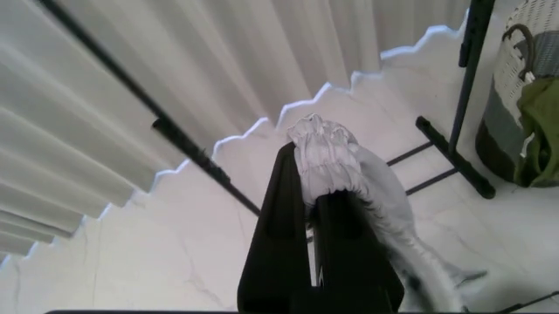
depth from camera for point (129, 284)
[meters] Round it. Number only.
1.29
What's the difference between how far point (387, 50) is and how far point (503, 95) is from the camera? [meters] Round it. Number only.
0.69
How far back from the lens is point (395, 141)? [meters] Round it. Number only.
1.20
